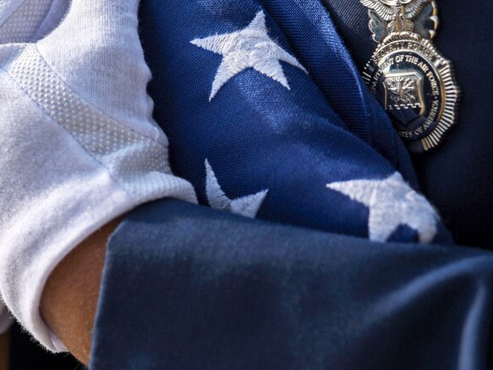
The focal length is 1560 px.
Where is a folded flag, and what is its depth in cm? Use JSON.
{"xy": [246, 79], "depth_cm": 61.3}
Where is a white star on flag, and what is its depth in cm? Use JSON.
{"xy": [248, 53], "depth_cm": 61.9}
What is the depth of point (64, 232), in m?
0.576
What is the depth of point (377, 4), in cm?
63.2
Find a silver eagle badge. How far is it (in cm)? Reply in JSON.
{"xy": [408, 57], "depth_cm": 62.3}
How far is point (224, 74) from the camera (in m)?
0.617
